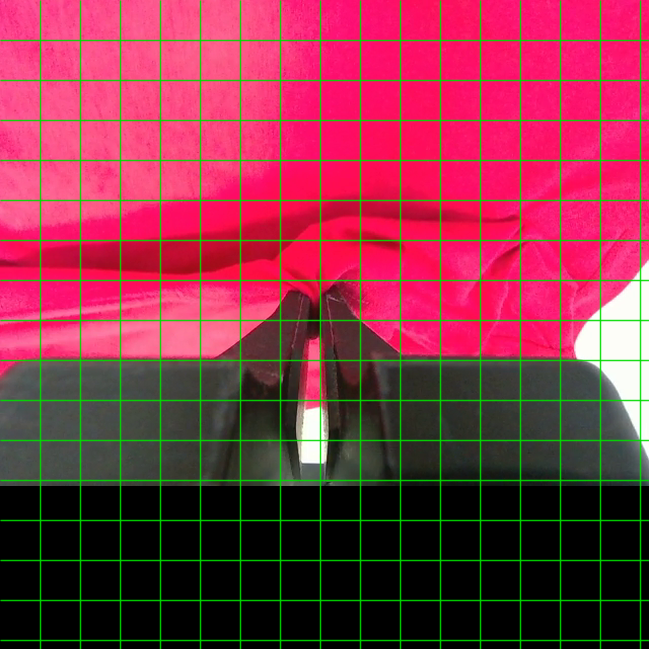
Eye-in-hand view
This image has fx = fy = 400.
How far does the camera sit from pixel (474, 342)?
Approx. 19.7 cm.
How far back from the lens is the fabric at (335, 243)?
Approx. 16.4 cm.
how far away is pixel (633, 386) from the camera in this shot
Approx. 27.8 cm.
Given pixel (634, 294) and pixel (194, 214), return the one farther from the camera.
Pixel (634, 294).
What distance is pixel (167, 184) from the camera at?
Approx. 16.6 cm.
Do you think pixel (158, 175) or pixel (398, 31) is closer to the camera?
Pixel (398, 31).
